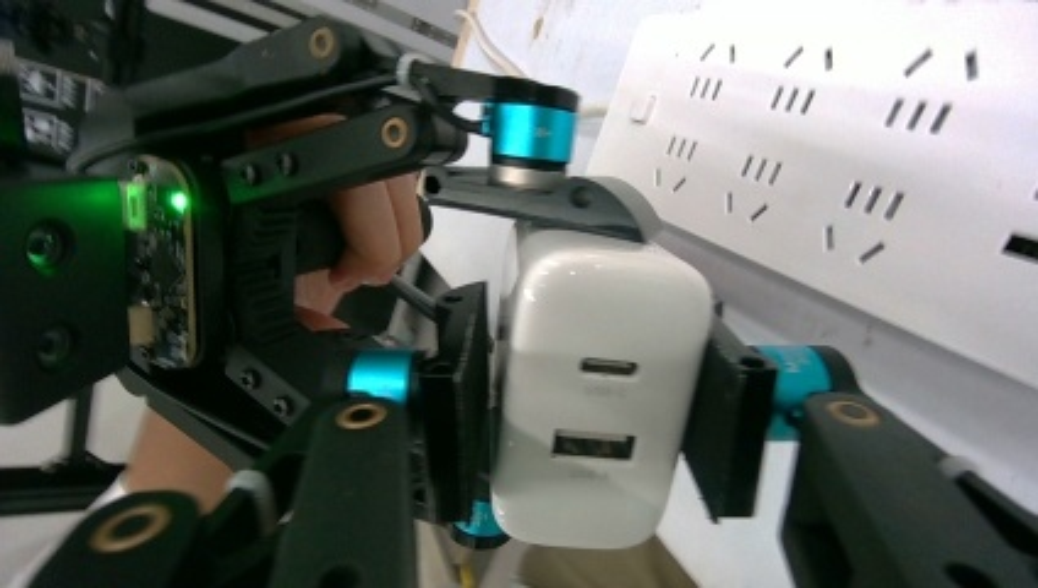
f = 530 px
**Question:** Looking at the charger block at pixel (598, 378), how wide is it?
**Answer:** Approximately 2.4 centimeters

**Question:** Which is closer to the camera if you compare the long white power strip at pixel (855, 158) and the charger block at pixel (598, 378)?
**Answer:** The charger block

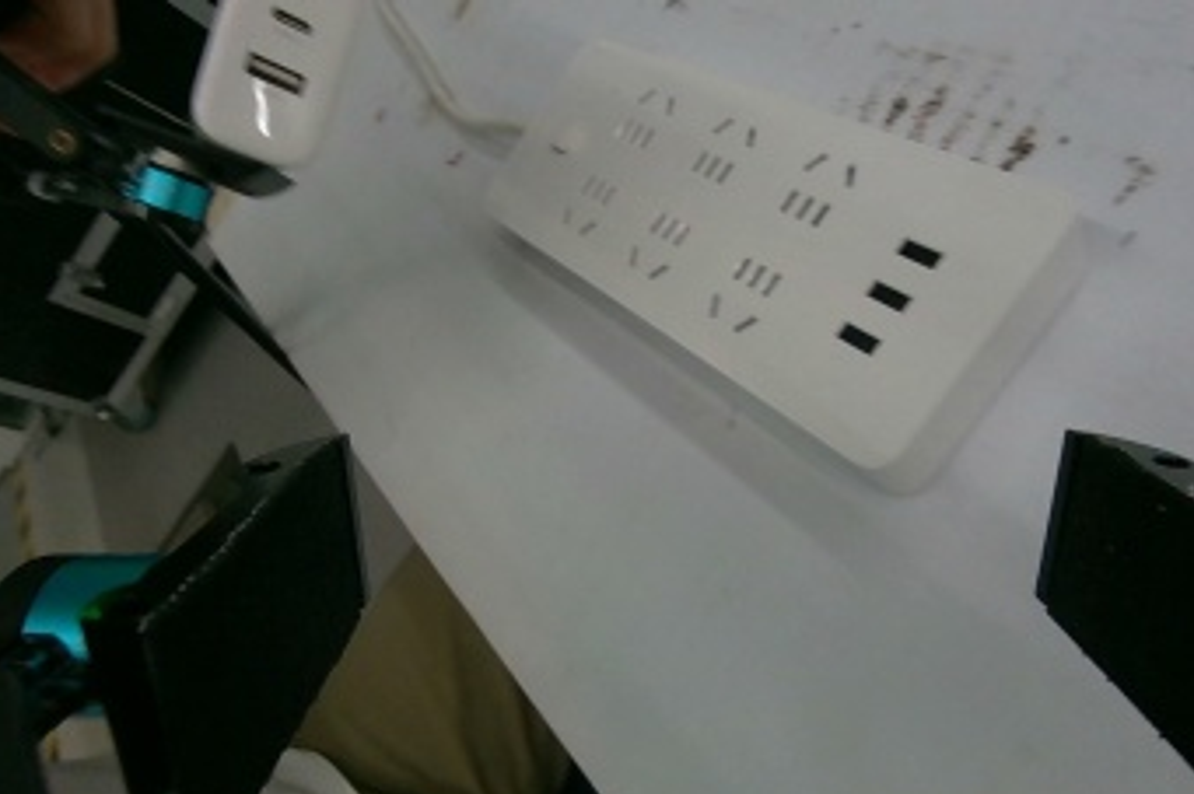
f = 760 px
**Question:** Looking at the strip at pixel (786, 239), how wide is it?
**Answer:** Approximately 8.4 centimeters

**Question:** Which is closer to the camera if you compare the strip at pixel (786, 239) and the held charger at pixel (274, 54)?
**Answer:** The held charger

